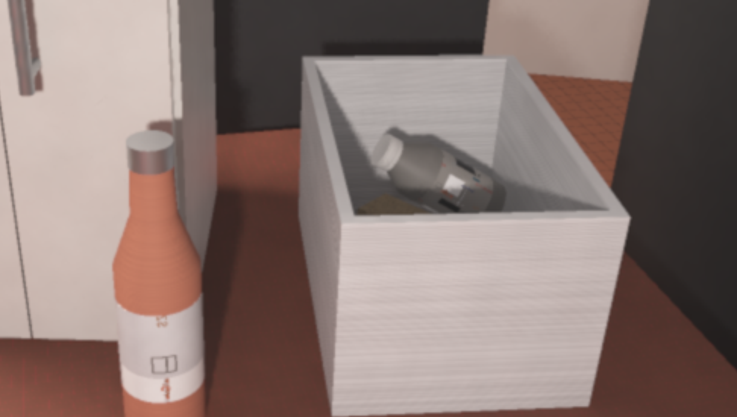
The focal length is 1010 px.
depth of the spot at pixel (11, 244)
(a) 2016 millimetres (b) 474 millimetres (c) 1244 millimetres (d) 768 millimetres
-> (d) 768 millimetres
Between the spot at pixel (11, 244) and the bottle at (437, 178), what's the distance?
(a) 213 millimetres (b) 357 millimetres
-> (b) 357 millimetres
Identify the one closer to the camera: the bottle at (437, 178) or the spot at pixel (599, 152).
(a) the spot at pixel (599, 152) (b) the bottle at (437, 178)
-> (b) the bottle at (437, 178)
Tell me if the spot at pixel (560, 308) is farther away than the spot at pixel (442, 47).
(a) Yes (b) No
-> (b) No
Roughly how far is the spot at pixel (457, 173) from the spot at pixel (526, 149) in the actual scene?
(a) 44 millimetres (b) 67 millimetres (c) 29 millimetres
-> (b) 67 millimetres
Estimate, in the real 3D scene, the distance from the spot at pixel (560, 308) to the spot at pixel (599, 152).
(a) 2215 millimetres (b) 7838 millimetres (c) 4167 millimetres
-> (a) 2215 millimetres
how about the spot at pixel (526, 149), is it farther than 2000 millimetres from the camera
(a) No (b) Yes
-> (a) No
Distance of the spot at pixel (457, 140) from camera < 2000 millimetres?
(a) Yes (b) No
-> (a) Yes
